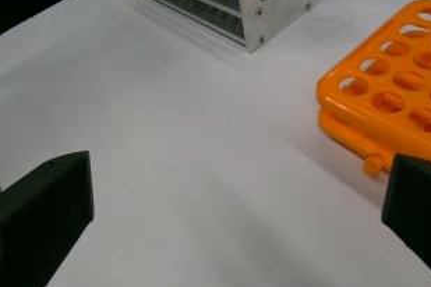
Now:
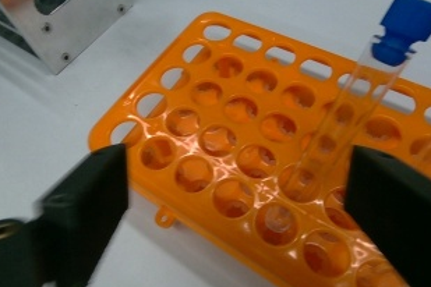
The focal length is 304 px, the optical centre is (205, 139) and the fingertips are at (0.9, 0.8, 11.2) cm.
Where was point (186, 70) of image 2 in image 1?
[405, 42]
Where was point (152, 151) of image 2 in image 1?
[381, 99]
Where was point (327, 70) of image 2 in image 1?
out of view
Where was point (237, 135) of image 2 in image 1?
out of view
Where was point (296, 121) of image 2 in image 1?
out of view
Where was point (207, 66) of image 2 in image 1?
[426, 40]
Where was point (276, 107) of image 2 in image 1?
out of view
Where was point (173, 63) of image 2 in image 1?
[392, 37]
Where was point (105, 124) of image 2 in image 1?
[333, 77]
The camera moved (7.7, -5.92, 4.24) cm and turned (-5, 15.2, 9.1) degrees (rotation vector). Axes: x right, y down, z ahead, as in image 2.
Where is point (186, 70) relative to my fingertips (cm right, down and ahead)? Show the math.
Match in image 1: (405, 42)
Lens distortion: small
Corrected for the turn = (405, 42) rotated by (5, -15.2, -9.1) degrees = (292, 3)
Parallax in x = 292 - 186 = 106 px
Pixels from centre = 292 - 205 = 87 px
Depth = (focal length * move right - pixels from centre * move ahead) / parallax = (304 * 7.7 - 87 * 4.24) / 106 = (2340.8 - 368.88) / 106 = 1971.92 / 106 = 18.6 cm
Right of the camera = (x - centre x) * depth / focal length = (186 - 205) * 18.6 / 304 = -1.2 cm
Down from the camera = (y - centre y) * depth / focal length = (70 - 139) * 18.6 / 304 = -4.2 cm
Offset = (right, down, depth) - fingertips = (-1.2, -4.2, 18.6) - (0.9, 0.8, 11.2) = (-2.1, -5.0, 7.4) cm
Would closing now pinch that exact spot? no
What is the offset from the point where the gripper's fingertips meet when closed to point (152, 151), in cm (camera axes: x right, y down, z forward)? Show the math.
Match in image 1: (381, 99)
Lens distortion: small
Corrected for the turn = (381, 99) rotated by (5, -15.2, -9.1) degrees = (279, 58)
Parallax in x = 279 - 152 = 127 px
Pixels from centre = 279 - 205 = 74 px
Depth = (focal length * move right - pixels from centre * move ahead) / parallax = (304 * 7.7 - 74 * 4.24) / 127 = (2340.8 - 313.76) / 127 = 2027.04 / 127 = 16.0 cm
Right of the camera = (x - centre x) * depth / focal length = (152 - 205) * 16.0 / 304 = -2.8 cm
Down from the camera = (y - centre y) * depth / focal length = (151 - 139) * 16.0 / 304 = 0.6 cm
Offset = (right, down, depth) - fingertips = (-2.8, 0.6, 16.0) - (0.9, 0.8, 11.2) = (-3.7, -0.2, 4.8) cm
Would closing now pinch that exact spot? no
